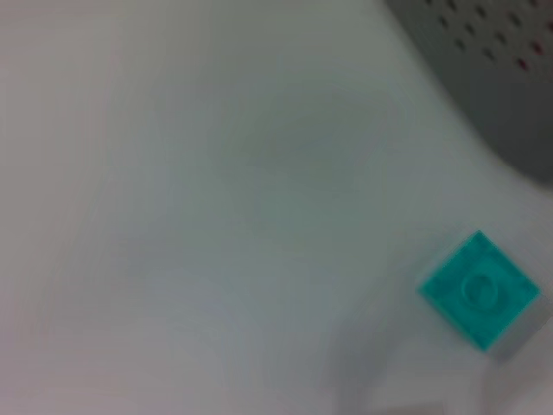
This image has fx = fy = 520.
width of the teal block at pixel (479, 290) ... 0.03 meters
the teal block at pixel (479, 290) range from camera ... 0.20 meters
